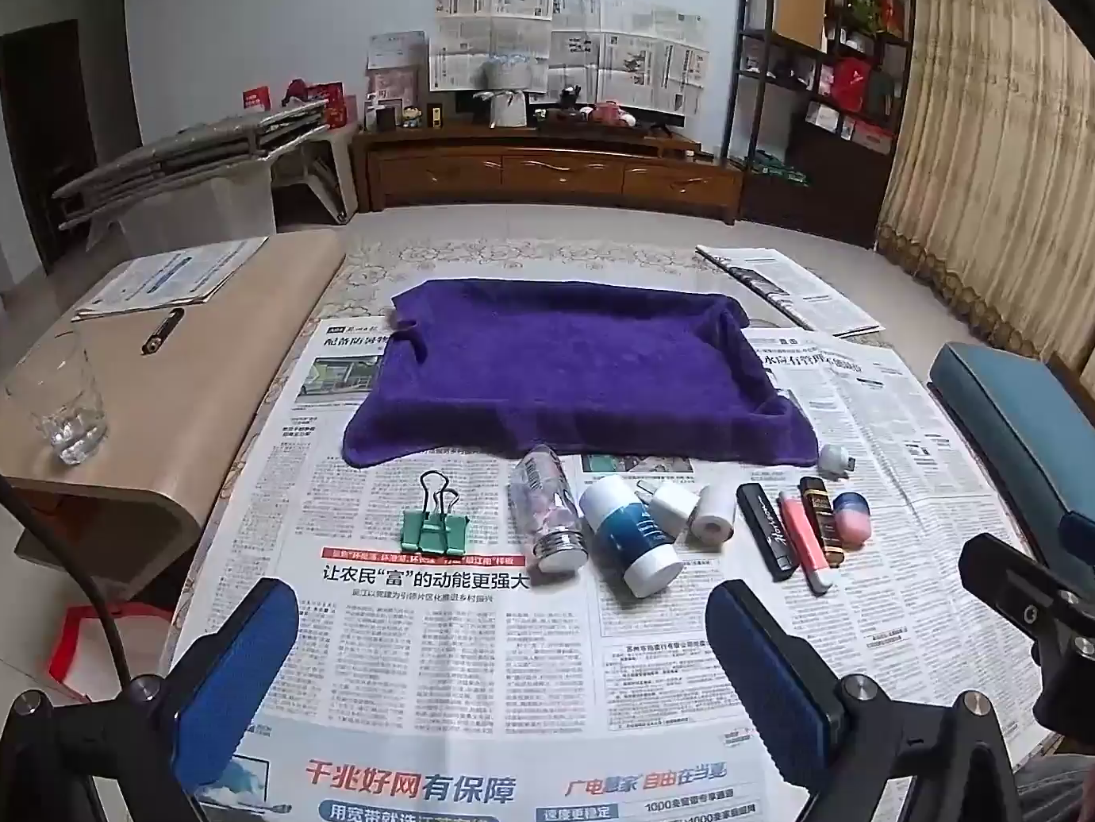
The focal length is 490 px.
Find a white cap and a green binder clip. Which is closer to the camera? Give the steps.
White cap: pixel (658, 564), depth ≈ 26.5 cm
Green binder clip: pixel (429, 531), depth ≈ 30.7 cm
Depths: 26.5 < 30.7
Closer to the camera: white cap
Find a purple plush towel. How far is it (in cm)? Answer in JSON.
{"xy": [500, 367], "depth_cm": 44.4}
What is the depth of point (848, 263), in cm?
193.9
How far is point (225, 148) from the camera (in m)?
1.021
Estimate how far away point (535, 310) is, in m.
0.511
